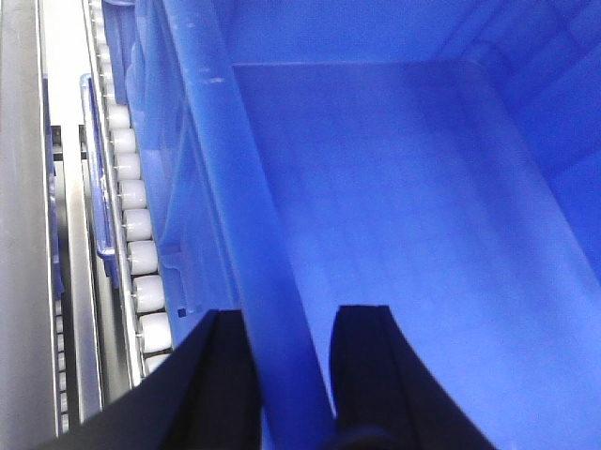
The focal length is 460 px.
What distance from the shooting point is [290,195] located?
33.5 centimetres

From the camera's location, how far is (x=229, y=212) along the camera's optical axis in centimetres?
11.5

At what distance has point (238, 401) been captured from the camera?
83 millimetres

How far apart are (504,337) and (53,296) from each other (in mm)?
301

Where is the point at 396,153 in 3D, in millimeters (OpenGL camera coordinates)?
(82, 39, -352)

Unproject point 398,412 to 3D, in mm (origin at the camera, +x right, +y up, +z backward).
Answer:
(17, -32, -72)

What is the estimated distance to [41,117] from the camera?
0.384 metres

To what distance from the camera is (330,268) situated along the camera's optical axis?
0.963 feet

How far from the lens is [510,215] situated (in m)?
0.356

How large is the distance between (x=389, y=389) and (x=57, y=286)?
12.09 inches

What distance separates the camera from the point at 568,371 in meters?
0.309

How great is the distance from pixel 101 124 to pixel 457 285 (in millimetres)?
359

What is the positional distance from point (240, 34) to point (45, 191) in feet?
0.607

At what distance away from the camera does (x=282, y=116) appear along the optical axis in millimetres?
341

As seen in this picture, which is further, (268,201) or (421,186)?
(421,186)

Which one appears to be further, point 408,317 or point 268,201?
point 408,317

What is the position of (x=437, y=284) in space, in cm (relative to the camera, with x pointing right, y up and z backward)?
(9.8, -5.3, -30.8)

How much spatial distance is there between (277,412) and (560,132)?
1.117 ft

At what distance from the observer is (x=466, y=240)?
0.332 m

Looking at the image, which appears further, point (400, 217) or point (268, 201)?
point (400, 217)

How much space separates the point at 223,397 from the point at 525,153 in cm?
38.1
